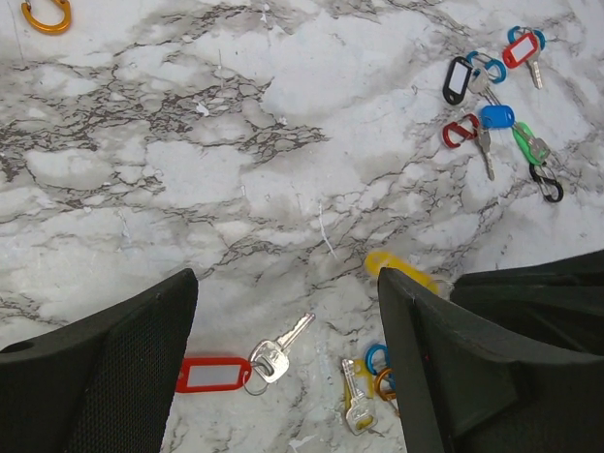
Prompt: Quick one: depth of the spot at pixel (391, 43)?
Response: 0.320 m

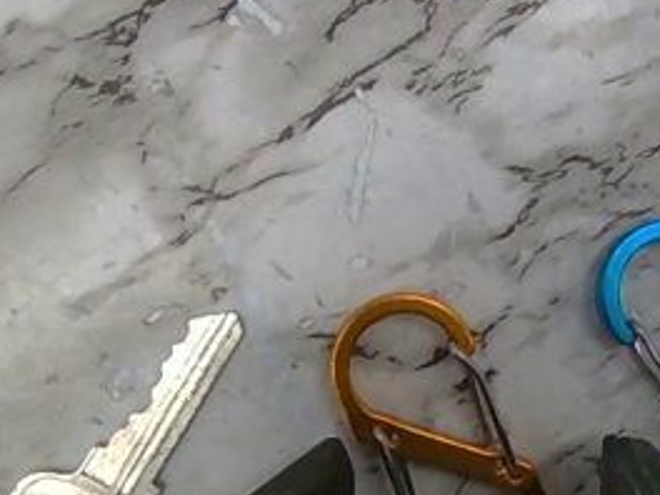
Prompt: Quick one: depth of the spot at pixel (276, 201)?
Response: 0.152 m

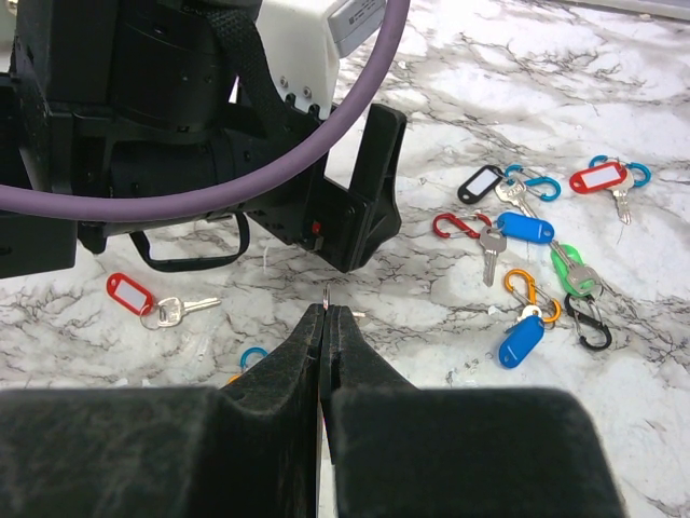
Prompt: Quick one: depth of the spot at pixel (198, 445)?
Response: 0.031 m

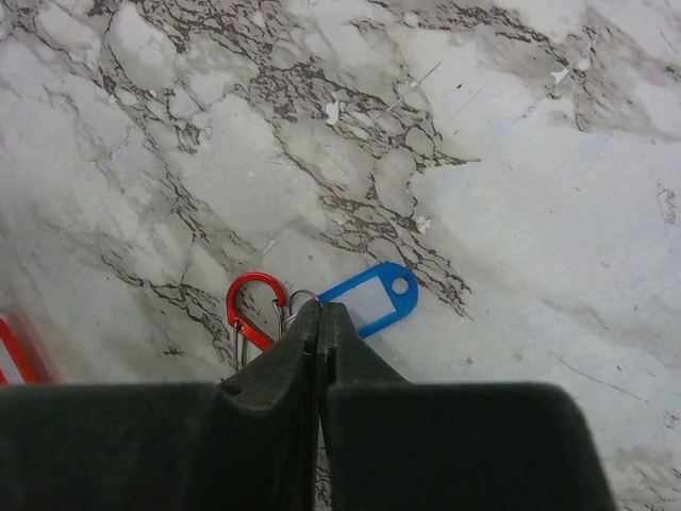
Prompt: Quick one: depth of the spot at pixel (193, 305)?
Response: 0.165 m

